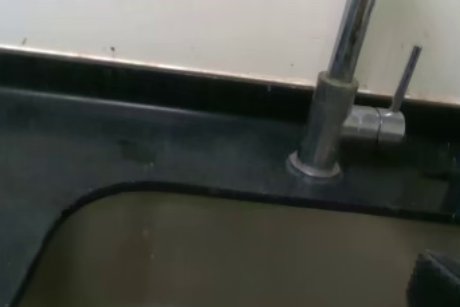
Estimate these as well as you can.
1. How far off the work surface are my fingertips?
I'd estimate 169 millimetres.
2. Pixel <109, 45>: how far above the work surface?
It's 64 millimetres up.
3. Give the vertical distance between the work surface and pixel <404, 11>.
Its height is 139 millimetres.
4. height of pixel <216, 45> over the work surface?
It's 78 millimetres up.
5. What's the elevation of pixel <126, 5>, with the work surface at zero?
Its height is 111 millimetres.
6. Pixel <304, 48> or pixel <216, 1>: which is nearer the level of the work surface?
It's pixel <304, 48>.
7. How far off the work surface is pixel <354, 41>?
It's 132 millimetres up.
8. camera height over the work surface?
The camera is at 243 millimetres.
